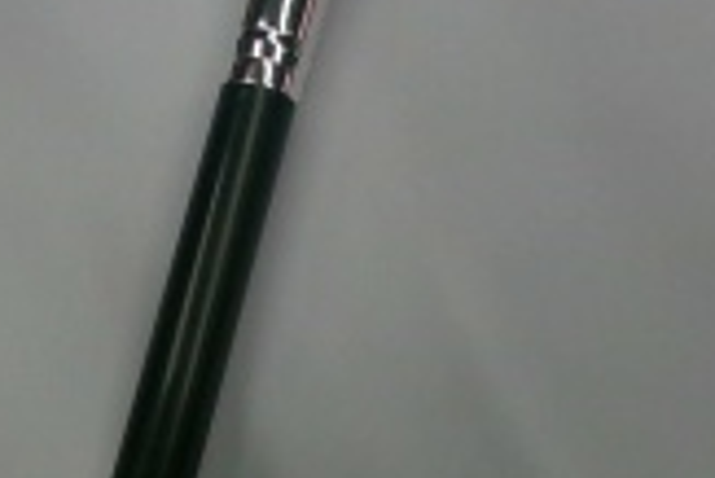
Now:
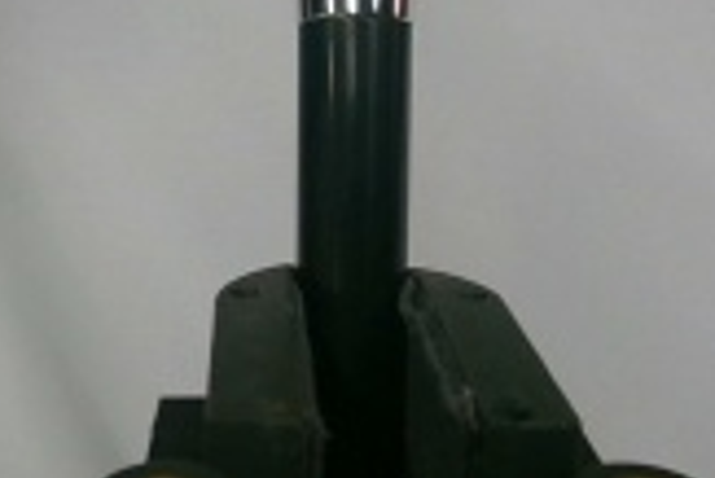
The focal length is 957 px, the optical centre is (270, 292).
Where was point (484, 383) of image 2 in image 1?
on the gripper
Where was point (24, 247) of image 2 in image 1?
[125, 214]
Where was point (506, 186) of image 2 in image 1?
out of view
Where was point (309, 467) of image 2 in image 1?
on the gripper
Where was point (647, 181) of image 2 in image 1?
out of view
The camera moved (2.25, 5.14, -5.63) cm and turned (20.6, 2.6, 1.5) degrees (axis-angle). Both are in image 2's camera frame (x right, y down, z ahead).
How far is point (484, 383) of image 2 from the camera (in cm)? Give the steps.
Same point in image 1: it moves with the camera, so can't triangulate
Depth ≈ 7.2 cm
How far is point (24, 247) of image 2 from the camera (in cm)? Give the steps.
Same point in image 1: (125, 214)
Lens distortion: small
With the camera's turn undone = (125, 214) rotated by (-20.6, -2.6, -1.5) degrees = (76, 571)
Parallax in y = 571 - 247 = 324 px
Pixels from centre = 571 - 292 = 279 px
Depth = (focal length · move down - pixels from centre · move ahead) / parallax = (957 · 5.14 - 279 · (-5.63)) / 324 = (4918.98 - (-1570.77)) / 324 = 6489.75 / 324 = 20.0 cm
